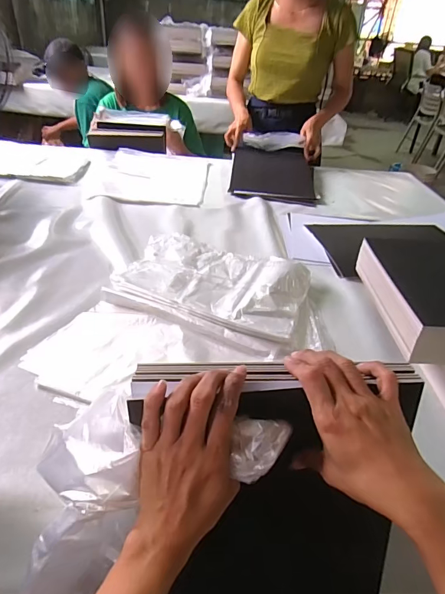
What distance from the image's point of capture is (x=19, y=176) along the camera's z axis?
3.631 feet

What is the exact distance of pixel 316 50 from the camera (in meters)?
1.24

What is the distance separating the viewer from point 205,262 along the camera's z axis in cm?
77.8

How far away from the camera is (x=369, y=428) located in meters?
0.30

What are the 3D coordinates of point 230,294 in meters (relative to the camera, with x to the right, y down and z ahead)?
(0.014, -0.005, 0.697)

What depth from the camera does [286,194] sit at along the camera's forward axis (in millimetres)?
1124

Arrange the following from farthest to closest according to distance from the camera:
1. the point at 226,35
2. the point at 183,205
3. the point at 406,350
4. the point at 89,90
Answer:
the point at 226,35 → the point at 89,90 → the point at 183,205 → the point at 406,350

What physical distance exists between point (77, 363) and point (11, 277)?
0.27 meters

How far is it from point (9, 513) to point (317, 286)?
60.0 centimetres

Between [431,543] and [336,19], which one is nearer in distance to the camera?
[431,543]

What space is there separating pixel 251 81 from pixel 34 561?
1.44 meters

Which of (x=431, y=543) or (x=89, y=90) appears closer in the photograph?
(x=431, y=543)

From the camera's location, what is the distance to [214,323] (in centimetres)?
63.2

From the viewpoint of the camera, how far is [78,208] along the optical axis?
97.0 cm

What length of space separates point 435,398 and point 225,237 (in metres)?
0.54

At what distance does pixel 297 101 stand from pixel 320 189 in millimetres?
336

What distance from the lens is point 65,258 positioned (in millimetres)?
784

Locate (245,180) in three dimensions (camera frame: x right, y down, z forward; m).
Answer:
(0.066, -0.338, 1.150)

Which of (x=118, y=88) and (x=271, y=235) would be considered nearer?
(x=271, y=235)

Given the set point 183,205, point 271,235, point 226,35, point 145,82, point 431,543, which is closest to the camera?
point 431,543

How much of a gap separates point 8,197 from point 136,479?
92.6 centimetres

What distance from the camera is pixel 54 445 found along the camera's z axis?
0.36 meters

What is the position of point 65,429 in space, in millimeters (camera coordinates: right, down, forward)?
(-144, 121, 361)
